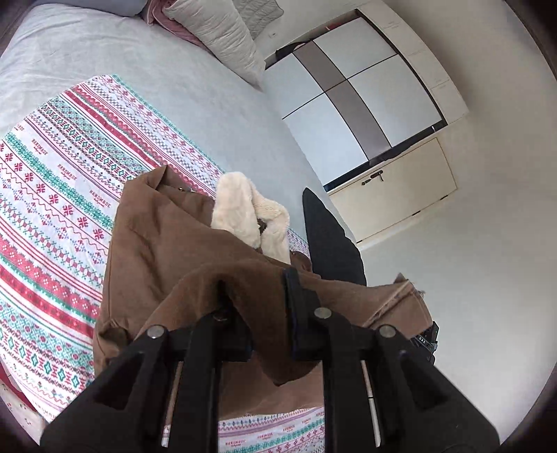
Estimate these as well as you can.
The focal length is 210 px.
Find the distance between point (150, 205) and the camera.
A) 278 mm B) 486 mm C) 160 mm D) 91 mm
A) 278 mm
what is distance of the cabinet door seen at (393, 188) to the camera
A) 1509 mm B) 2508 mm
B) 2508 mm
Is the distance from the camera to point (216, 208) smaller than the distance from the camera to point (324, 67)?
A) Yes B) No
A) Yes
